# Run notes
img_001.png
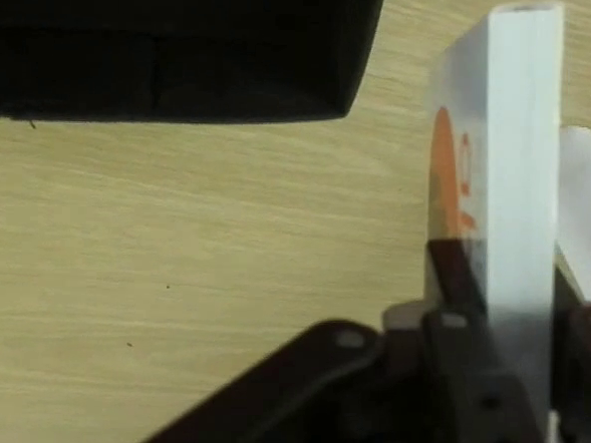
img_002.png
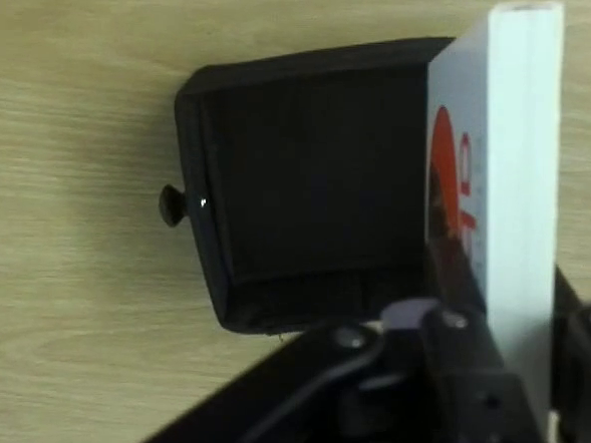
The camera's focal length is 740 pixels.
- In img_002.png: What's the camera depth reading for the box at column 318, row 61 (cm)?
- 35.7 centimetres.
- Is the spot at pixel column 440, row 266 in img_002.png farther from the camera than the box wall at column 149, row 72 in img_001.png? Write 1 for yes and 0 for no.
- 0
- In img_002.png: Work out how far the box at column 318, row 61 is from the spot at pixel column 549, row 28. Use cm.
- 23.7 centimetres.
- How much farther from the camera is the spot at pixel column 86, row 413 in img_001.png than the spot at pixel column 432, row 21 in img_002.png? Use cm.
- 19.5 centimetres.
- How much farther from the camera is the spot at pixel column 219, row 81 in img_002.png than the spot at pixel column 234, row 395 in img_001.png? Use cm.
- 24.9 centimetres.
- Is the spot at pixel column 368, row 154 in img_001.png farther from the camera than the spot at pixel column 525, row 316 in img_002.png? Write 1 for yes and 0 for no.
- 1
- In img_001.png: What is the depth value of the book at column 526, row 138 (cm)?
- 12.5 centimetres.
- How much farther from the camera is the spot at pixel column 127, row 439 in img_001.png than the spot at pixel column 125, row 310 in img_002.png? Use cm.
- 16.9 centimetres.
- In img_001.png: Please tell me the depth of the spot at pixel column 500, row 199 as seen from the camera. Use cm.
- 12.8 centimetres.
